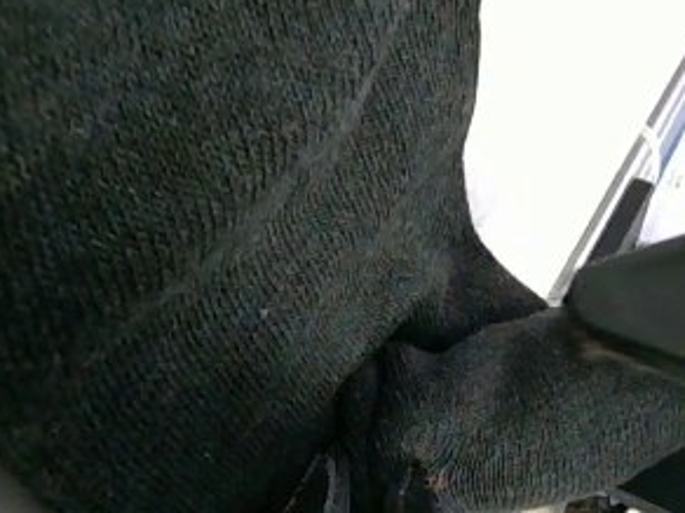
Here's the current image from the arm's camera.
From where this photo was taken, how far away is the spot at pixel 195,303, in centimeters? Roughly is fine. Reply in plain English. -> From the viewpoint of this photo, the spot at pixel 195,303 is 10 centimeters away.
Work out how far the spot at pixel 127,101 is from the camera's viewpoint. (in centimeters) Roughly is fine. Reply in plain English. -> The distance from the camera to the spot at pixel 127,101 is 9 centimeters.
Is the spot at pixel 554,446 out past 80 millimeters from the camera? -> Yes
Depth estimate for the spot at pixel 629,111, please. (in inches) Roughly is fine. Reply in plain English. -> The camera is separated from the spot at pixel 629,111 by 15 inches.
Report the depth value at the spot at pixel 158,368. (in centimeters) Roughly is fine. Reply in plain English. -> Along the camera's viewing axis, the spot at pixel 158,368 is 10 centimeters out.
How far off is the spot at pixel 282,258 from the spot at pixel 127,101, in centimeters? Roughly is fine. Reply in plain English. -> Between the spot at pixel 127,101 and the spot at pixel 282,258, the distance is 4 centimeters.
